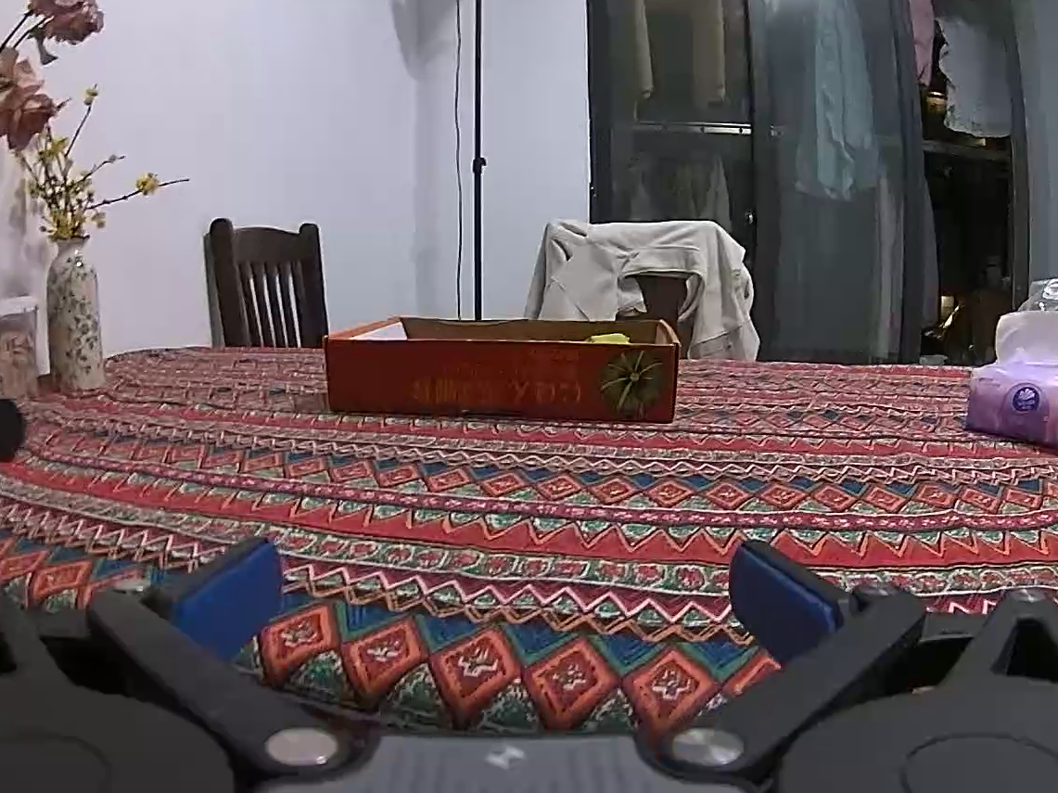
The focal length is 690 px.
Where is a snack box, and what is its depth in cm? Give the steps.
Position in the image: (503, 377)
Edge pixels: (325, 370), (679, 370)
Apparent span = 679 - 325 = 354 px
Real span ≈ 32.8 cm
Distance from the camera = focal length · real span / apparent span = 690 · 32.8 / 354 = 63.9 cm
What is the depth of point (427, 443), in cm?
54.3
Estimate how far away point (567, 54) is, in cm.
213.7
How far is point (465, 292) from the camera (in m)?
2.247
